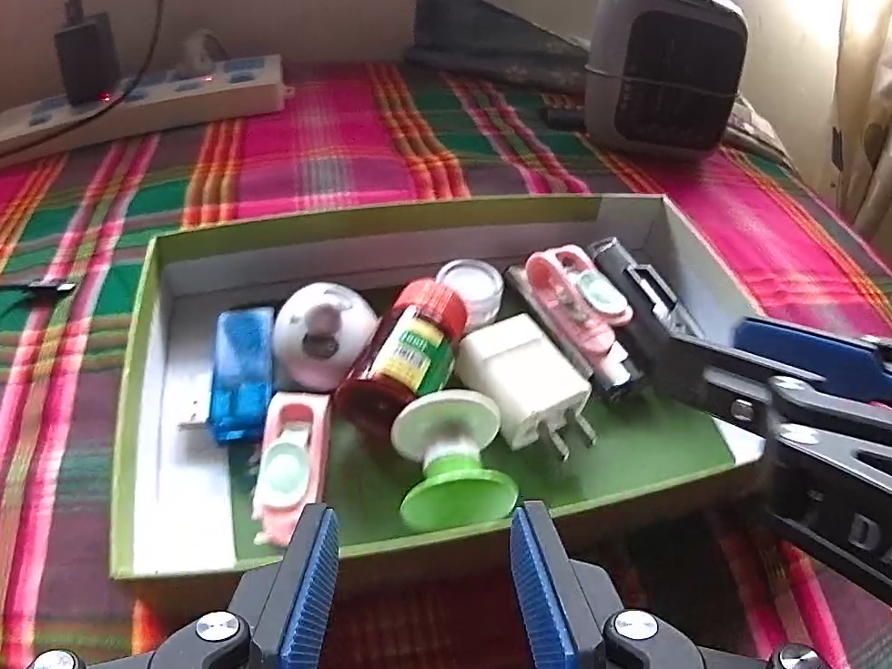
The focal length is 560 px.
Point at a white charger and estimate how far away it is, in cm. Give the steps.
Position in the image: (510, 360)
Endpoints: (485, 327), (561, 431)
Span in the image = sqrt((561 - 485)**2 + (431 - 327)**2) = 129 px
Real span ~ 4.7 cm
Depth = focal length * real span / span in the image = 560 * 4.7 / 129 = 20.4 cm
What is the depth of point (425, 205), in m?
0.233
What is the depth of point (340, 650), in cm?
14.7
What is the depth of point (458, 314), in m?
0.205
